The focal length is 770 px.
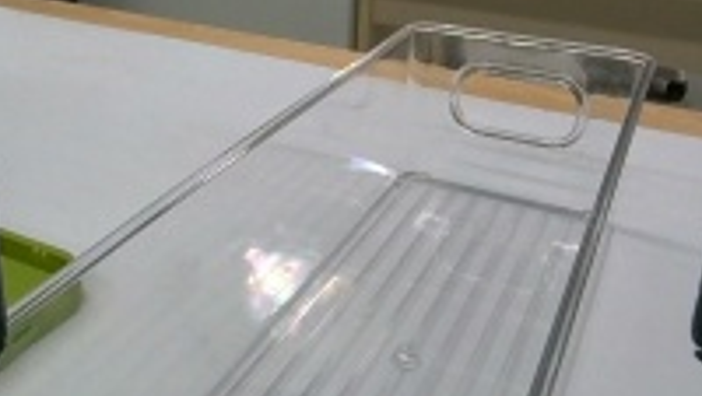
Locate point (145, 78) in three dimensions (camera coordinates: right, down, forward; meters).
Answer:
(-0.128, -0.074, 0.462)

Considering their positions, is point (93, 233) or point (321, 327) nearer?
point (321, 327)

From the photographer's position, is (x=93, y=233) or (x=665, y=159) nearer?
(x=93, y=233)

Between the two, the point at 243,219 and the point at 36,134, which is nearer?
the point at 243,219

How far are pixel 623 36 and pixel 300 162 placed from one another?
1.32 metres

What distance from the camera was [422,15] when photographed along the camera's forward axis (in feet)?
5.19

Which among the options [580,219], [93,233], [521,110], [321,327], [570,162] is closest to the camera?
[321,327]

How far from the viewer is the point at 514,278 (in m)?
0.29

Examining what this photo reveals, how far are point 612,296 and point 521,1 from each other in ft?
4.22

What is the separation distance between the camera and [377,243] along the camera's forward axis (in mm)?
307

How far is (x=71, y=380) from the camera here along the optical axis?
0.17 metres

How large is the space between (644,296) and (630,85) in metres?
0.08

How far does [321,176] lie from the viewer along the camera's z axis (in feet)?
0.90

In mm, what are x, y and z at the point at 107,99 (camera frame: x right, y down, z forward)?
(-141, -57, 429)

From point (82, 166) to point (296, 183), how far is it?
14.7 centimetres

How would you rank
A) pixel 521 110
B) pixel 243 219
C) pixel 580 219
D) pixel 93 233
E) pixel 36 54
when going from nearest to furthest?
pixel 243 219
pixel 93 233
pixel 580 219
pixel 521 110
pixel 36 54

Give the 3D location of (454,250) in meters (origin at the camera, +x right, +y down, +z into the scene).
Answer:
(0.040, 0.020, 0.306)

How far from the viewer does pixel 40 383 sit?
0.536 feet

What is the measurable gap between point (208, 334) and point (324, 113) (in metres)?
0.09

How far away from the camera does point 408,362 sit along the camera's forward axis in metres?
0.25

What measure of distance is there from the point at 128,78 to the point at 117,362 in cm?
30.8

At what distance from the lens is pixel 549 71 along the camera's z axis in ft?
1.00

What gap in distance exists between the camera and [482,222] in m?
0.33
